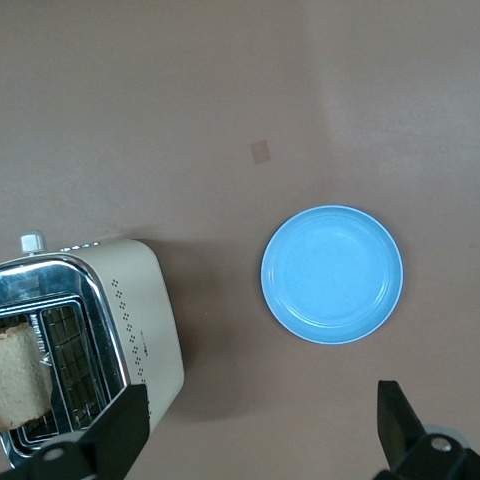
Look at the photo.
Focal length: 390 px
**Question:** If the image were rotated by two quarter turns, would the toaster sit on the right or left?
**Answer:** Right.

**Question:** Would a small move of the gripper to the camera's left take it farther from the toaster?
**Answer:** No.

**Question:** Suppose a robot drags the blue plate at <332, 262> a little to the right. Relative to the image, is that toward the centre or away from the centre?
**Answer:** Away from the centre.

